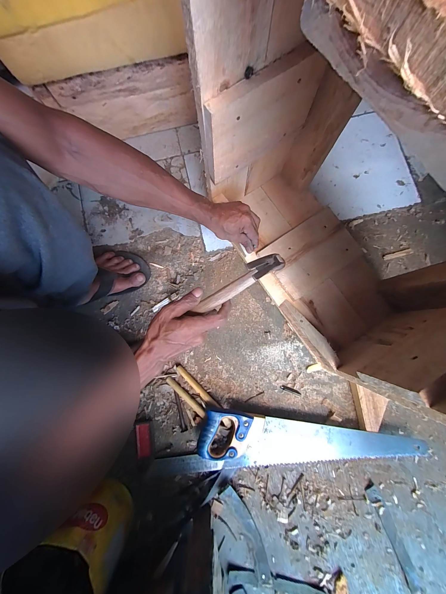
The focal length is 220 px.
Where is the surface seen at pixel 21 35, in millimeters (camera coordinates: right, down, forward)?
(-347, -451, 381)

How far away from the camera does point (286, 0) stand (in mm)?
238

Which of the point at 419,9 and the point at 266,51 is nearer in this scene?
the point at 419,9

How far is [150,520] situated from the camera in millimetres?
491

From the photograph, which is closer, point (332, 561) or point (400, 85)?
point (400, 85)

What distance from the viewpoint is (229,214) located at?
435 millimetres

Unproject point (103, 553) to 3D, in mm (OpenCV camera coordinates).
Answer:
(-202, 435, 374)

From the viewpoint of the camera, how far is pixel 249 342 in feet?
1.795

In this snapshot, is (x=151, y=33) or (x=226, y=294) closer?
(x=226, y=294)

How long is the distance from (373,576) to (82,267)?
0.838 meters

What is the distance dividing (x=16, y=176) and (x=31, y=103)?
0.095m

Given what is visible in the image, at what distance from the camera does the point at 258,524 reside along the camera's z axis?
1.560ft

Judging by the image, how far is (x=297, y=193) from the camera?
0.571 meters

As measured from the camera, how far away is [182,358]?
54.3 centimetres

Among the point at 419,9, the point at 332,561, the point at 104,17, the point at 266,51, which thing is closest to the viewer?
the point at 419,9

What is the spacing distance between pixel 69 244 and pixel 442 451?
2.769 feet

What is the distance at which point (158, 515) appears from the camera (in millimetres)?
493

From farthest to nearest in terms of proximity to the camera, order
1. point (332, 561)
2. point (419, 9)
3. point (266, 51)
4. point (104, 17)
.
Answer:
point (332, 561)
point (104, 17)
point (266, 51)
point (419, 9)

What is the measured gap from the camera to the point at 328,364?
0.466 meters

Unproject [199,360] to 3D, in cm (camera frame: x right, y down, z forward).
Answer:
(-5.9, 15.5, 54.1)

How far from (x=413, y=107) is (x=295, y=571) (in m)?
0.749

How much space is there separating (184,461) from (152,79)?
2.855ft

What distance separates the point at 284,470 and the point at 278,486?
0.114ft
